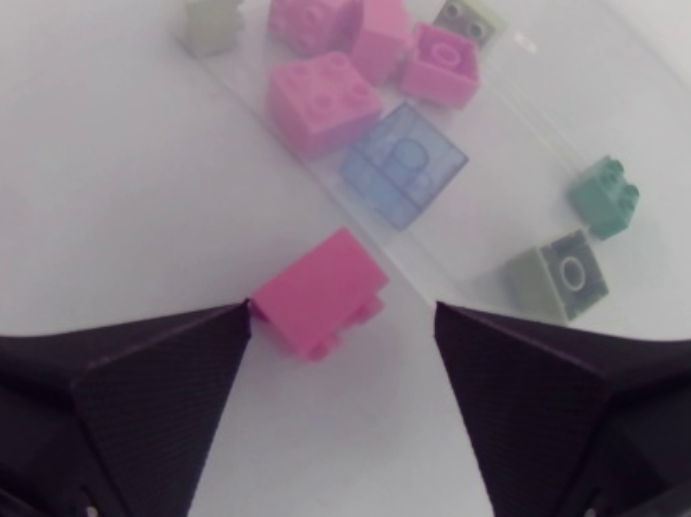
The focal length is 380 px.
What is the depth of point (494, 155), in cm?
17.0
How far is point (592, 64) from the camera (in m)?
0.252
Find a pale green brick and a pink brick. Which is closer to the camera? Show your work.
Pale green brick: pixel (211, 5), depth ≈ 12.6 cm
Pink brick: pixel (317, 295), depth ≈ 9.3 cm
Compare the depths: 9.3 < 12.6
Closer: pink brick
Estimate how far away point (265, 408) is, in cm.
10.4
